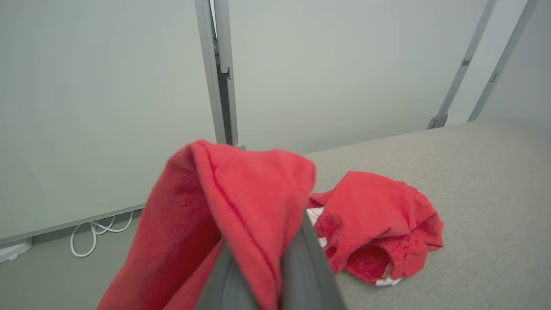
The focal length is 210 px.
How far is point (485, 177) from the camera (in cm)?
40.4
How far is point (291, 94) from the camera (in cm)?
70.3
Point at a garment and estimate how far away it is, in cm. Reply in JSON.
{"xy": [379, 225], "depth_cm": 21.0}
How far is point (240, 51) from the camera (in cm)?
57.0
